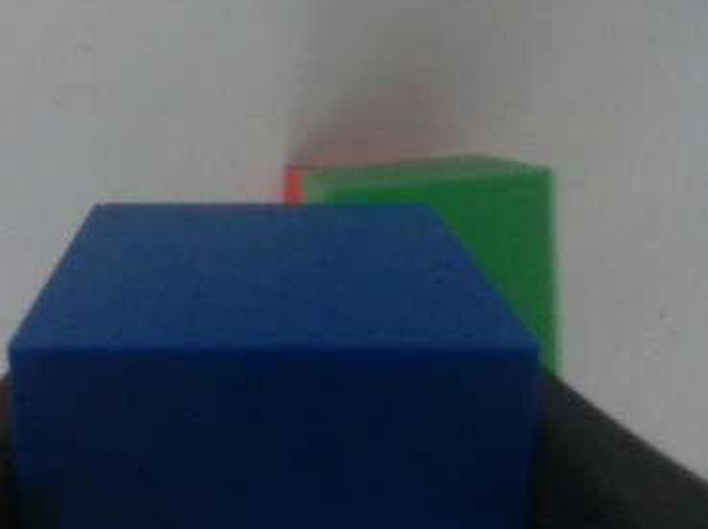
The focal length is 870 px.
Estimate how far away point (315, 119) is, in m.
0.29
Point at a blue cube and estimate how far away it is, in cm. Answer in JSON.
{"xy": [273, 353], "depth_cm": 10.0}
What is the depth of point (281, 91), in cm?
28.6
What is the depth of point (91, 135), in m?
0.28
